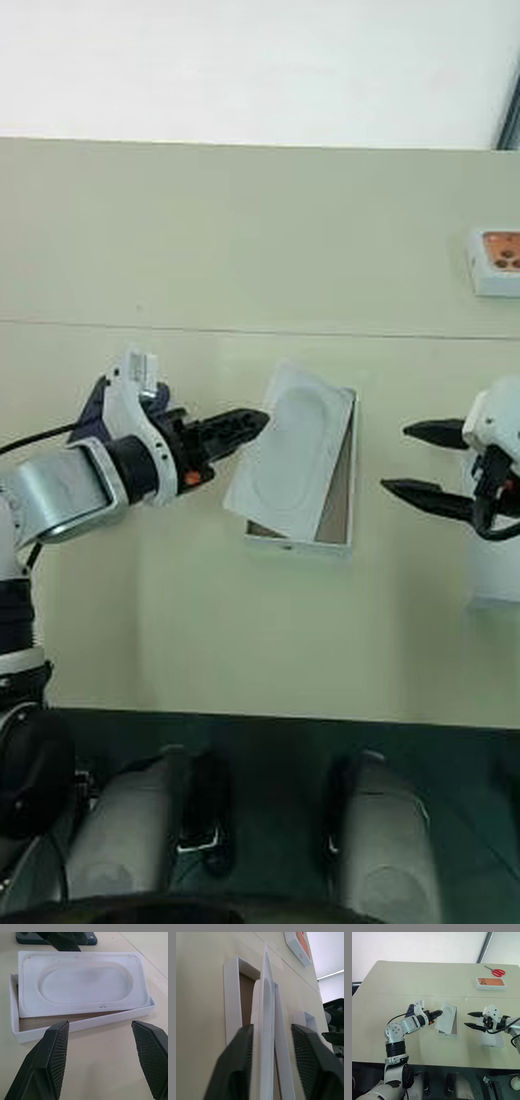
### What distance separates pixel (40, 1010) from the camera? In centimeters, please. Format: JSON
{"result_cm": 15.3}

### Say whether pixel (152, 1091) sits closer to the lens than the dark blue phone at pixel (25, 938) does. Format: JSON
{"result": true}

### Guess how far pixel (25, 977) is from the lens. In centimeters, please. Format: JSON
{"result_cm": 16.2}

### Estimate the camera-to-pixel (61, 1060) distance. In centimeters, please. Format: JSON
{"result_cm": 7.5}

